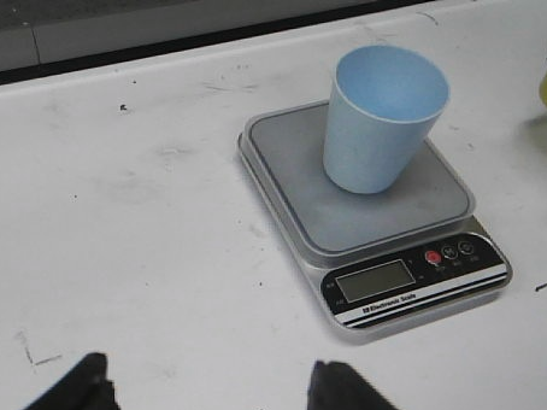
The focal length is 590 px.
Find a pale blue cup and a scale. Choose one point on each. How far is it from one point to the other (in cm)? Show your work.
Pale blue cup: at (389, 93), depth ~ 42.3 cm
Scale: at (400, 258), depth ~ 42.8 cm
Offset across the image ~ 11.8 cm
Depth offset = 42.8 - 42.3 = 0.5 cm
Distance = sqrt(offset across the image**2 + depth offset**2) = sqrt(11.8**2 + 0.5**2) = 11.8 cm
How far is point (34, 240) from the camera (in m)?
0.443
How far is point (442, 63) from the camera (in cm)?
59.9
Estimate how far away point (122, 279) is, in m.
0.428
